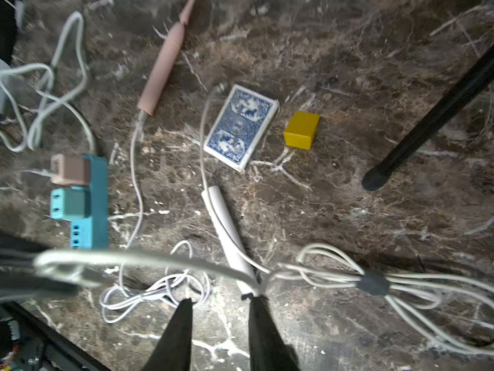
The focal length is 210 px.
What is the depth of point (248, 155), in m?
0.256
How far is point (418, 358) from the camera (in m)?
0.194
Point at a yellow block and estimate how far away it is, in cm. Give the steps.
Location: (299, 133)
Edge pixels: (288, 125), (314, 133)
Apparent size = √((314 − 288)² + (133 − 125)²) = 27 px
Physical size ≈ 3.1 cm
Distance from the camera = focal length × physical size / apparent size = 210 × 3.1 / 27 = 24.1 cm
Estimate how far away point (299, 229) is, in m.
0.244
